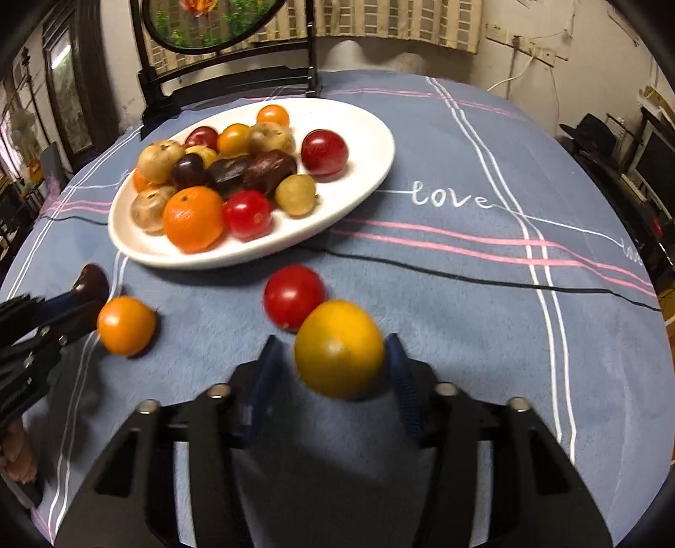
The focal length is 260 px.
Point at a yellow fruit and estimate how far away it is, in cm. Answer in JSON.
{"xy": [338, 349], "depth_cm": 9.1}
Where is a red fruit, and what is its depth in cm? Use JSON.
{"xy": [294, 290], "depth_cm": 11.6}
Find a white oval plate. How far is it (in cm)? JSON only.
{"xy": [369, 139], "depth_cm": 20.1}
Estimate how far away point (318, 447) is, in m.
0.10
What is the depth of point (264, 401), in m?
0.08
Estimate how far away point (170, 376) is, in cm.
11.4
